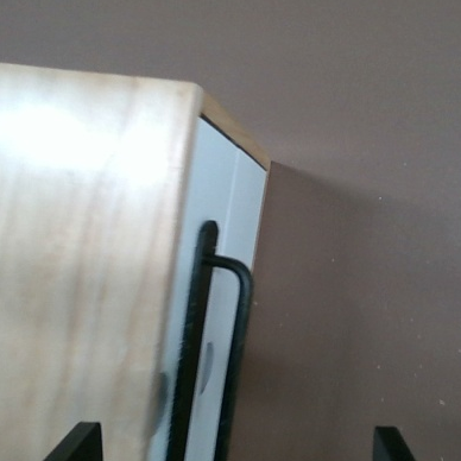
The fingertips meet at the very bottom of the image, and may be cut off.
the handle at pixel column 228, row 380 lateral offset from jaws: 1.3 centimetres left
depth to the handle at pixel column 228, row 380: 27.8 centimetres
